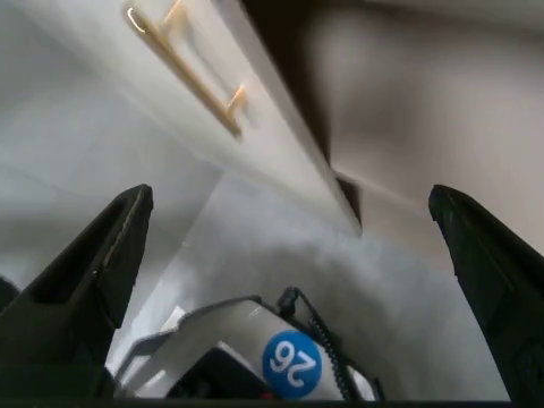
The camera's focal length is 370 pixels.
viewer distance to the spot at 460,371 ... 0.700 meters.
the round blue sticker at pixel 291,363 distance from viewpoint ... 0.574 meters.
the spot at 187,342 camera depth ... 0.655 meters.
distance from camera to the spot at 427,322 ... 0.746 meters.
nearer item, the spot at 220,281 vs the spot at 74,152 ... The spot at 74,152.
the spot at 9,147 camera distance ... 0.574 meters.
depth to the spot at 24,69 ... 0.541 meters.
